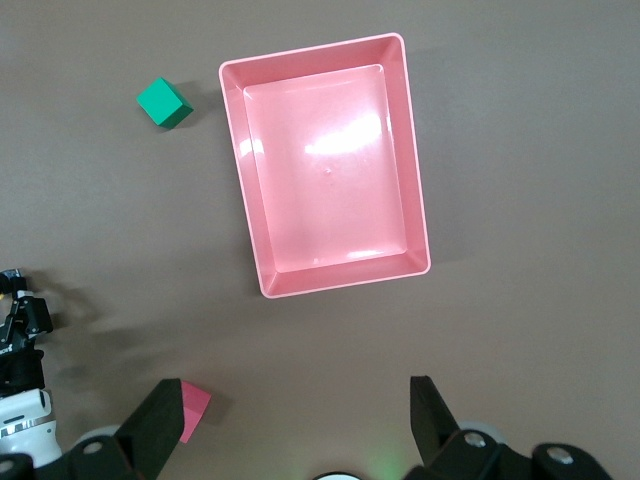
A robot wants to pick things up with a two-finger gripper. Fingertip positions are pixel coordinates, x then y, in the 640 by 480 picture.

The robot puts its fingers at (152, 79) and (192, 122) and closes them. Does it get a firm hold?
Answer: Yes

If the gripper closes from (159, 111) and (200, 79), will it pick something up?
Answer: No

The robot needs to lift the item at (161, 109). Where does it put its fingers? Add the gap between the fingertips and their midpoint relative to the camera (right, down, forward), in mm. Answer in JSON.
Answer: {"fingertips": [[159, 131], [196, 100]], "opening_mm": 73, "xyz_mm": [-218, -189, 579]}

